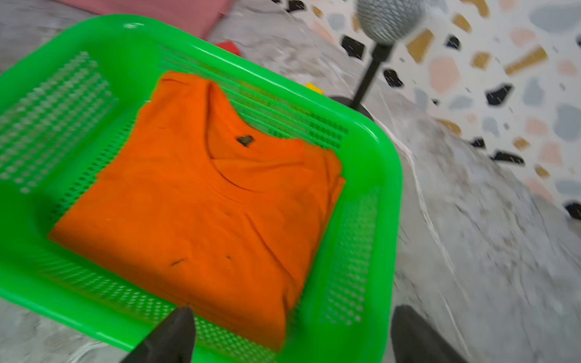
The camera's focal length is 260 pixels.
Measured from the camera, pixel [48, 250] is 25.2cm away.
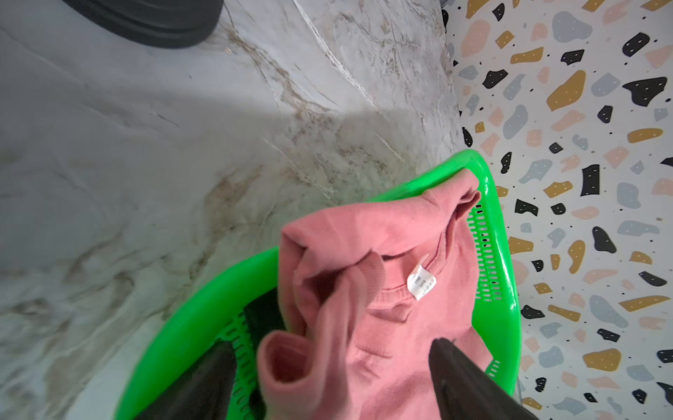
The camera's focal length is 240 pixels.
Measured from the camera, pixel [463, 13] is 50.6cm away.
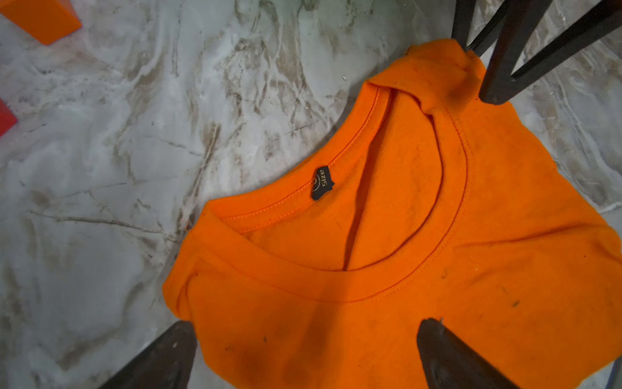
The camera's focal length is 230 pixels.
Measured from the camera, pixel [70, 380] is 13.9cm away.
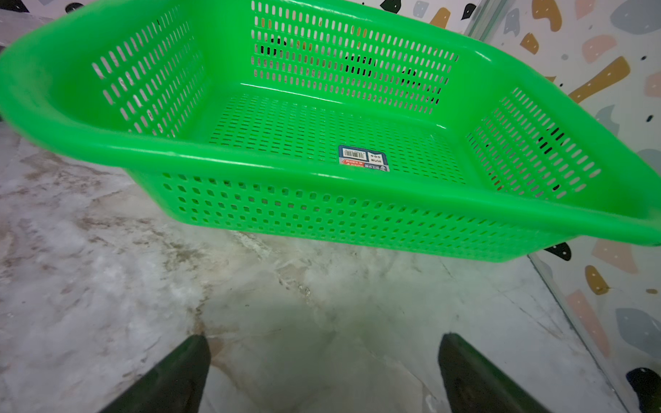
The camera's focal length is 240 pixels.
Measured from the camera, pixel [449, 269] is 20.5cm away.
